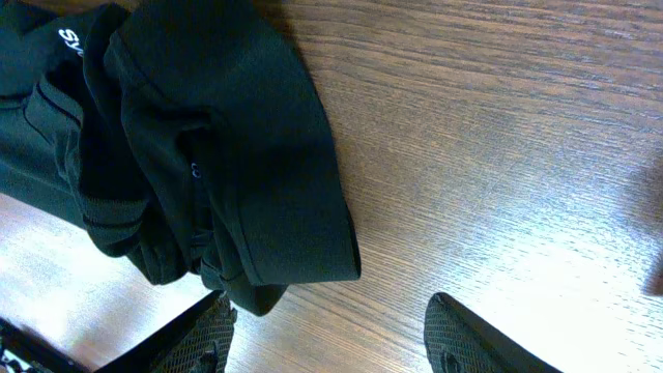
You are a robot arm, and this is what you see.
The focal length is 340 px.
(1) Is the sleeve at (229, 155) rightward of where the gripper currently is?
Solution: No.
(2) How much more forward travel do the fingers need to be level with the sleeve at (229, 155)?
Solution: About 118 millimeters.
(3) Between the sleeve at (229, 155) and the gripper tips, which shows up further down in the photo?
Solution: The gripper tips.
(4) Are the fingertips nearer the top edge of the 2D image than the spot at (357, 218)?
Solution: No.
